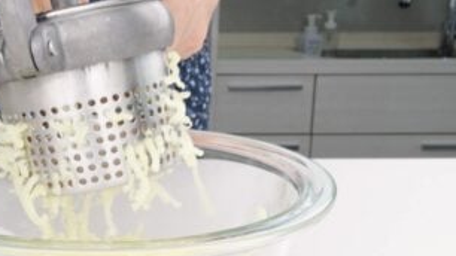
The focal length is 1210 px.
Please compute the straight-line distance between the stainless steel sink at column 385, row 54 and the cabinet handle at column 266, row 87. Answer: 0.7 metres
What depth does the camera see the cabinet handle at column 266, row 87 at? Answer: 4.6 metres
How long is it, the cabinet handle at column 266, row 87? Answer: 0.3 metres
